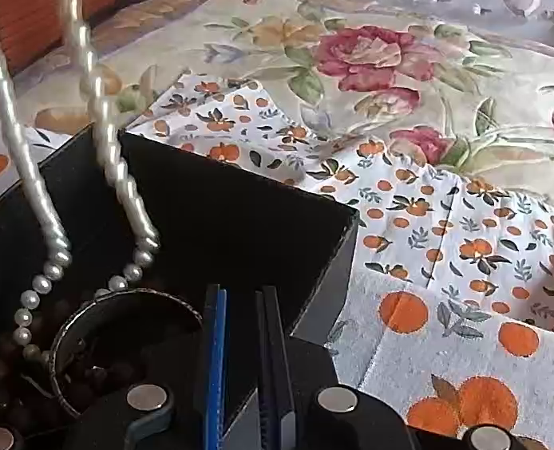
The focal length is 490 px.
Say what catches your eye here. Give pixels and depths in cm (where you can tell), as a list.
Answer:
- black box (244, 219): 18.7 cm
- white pearl necklace (21, 139)
- floral bedspread (404, 59): 94.7 cm
- silver bangle (85, 330)

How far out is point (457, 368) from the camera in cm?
18.3

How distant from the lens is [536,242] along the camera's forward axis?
1.889ft

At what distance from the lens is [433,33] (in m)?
1.04

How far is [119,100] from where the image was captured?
0.79m

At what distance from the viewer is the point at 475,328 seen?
0.19m

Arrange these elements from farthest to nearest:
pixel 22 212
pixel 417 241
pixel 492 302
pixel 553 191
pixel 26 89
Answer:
1. pixel 26 89
2. pixel 553 191
3. pixel 417 241
4. pixel 492 302
5. pixel 22 212

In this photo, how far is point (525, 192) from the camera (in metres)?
0.66

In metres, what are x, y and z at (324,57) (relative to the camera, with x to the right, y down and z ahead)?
(0.100, -0.337, 0.956)

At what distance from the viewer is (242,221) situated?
188mm

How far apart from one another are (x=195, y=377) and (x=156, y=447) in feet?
0.06

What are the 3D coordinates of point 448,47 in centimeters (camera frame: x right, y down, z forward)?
(38.3, -38.1, 98.7)

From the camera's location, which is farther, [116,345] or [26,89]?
[26,89]

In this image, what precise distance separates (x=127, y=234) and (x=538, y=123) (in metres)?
0.81

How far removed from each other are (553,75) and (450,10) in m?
0.97

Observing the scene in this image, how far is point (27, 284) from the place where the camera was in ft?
0.64

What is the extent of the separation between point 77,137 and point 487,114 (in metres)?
0.79

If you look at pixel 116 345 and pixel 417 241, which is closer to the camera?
pixel 116 345
